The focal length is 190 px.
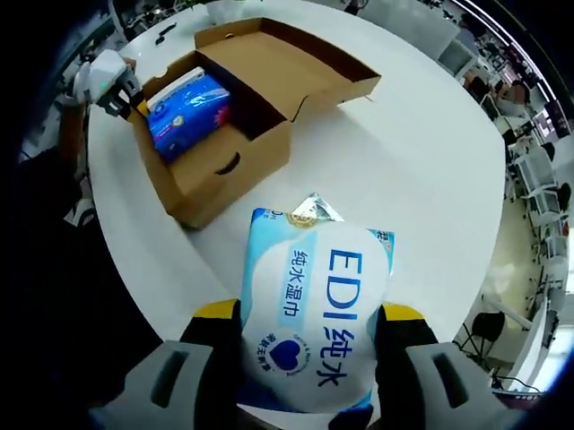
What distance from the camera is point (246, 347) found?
0.073 m

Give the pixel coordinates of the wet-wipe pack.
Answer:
[315,327]

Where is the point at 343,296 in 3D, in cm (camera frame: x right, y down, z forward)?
(2.0, 3.5, 8.1)

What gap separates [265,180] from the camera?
256 mm

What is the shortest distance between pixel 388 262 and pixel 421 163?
296 mm

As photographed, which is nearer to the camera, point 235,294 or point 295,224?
point 295,224

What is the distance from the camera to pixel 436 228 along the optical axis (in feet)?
0.870

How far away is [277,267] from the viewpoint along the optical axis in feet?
0.264

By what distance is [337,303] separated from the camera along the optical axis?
8.0 centimetres

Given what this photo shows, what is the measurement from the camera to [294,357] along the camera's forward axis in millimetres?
72

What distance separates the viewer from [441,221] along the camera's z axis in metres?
0.269

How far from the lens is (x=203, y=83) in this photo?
0.219m

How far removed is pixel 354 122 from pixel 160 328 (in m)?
0.473

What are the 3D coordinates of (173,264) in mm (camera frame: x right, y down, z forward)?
(-182, 65, 223)

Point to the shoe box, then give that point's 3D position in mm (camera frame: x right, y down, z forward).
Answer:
(224, 166), at (-73, -52, 169)

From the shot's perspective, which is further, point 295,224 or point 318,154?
point 318,154

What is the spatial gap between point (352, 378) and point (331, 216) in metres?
0.205

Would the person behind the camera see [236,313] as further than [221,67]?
No

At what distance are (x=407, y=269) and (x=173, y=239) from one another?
351mm
